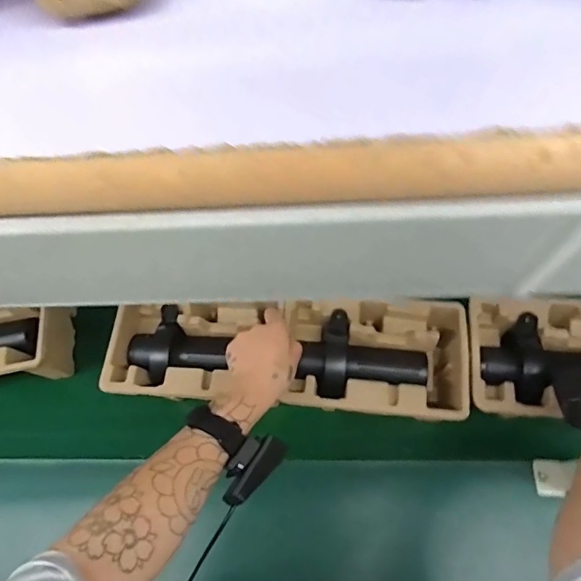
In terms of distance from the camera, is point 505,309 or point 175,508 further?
point 505,309

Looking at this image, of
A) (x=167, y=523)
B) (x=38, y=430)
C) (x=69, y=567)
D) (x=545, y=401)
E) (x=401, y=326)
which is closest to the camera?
(x=69, y=567)

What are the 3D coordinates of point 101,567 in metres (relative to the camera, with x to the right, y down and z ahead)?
(-0.136, 0.199, 0.338)

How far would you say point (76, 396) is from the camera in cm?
72.2

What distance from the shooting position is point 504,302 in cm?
60.3

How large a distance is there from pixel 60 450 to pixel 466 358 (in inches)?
23.94

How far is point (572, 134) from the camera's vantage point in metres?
0.074

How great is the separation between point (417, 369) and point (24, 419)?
57.4 centimetres

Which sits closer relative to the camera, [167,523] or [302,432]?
[167,523]

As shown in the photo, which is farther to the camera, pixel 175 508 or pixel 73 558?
pixel 175 508

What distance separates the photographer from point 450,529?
749 mm

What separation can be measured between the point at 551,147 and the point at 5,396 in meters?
0.789

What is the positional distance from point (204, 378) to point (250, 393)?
0.379 ft

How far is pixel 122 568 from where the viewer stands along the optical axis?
0.346 meters

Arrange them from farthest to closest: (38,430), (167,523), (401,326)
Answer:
1. (38,430)
2. (401,326)
3. (167,523)

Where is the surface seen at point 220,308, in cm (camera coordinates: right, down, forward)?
(-9.6, 2.5, 65.1)

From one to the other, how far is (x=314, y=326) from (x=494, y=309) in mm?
231

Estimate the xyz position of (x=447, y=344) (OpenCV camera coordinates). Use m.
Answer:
(0.212, 0.073, 0.638)

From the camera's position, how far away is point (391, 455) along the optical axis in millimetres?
639

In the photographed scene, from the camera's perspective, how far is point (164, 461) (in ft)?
1.338

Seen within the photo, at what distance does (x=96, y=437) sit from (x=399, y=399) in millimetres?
475

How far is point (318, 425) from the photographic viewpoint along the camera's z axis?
65.3cm

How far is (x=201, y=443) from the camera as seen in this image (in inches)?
17.16
